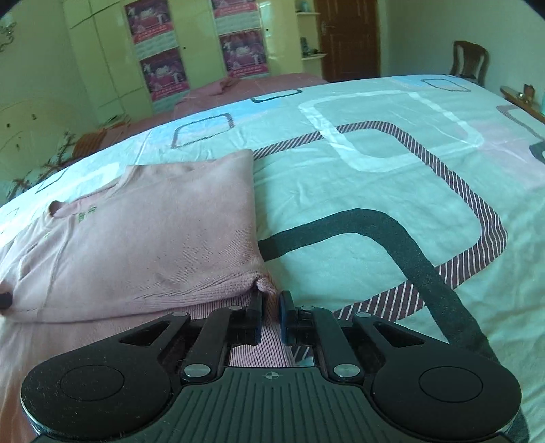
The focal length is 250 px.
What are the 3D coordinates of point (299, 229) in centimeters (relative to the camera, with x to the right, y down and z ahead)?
(2.3, -0.5, 20.5)

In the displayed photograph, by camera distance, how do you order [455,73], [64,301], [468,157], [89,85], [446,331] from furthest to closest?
[89,85], [455,73], [468,157], [64,301], [446,331]

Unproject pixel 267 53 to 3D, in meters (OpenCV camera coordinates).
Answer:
(-0.038, -1.683, 1.923)

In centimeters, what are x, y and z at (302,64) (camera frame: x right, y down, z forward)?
(30.2, -165.5, 206.6)

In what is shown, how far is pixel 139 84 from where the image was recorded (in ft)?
6.019

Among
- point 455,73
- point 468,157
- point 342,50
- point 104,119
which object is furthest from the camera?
point 342,50

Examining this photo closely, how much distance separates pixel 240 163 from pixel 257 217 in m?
0.083

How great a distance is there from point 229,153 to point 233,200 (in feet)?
0.366

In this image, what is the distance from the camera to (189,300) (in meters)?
0.164

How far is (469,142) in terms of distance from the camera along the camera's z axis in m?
0.254

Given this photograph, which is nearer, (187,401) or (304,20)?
(187,401)

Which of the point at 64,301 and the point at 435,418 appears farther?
the point at 64,301

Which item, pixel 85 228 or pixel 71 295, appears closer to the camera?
pixel 71 295

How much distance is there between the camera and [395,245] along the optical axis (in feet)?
0.575

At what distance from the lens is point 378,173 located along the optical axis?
237mm

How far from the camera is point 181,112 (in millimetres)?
1339

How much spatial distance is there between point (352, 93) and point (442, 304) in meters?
0.428

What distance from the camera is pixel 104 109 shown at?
1.882 m

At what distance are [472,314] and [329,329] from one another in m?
0.121

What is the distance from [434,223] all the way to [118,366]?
22.3cm

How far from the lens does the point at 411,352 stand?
2.32 inches

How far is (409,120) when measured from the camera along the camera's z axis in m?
0.312

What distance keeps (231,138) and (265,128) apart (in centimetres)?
5.0
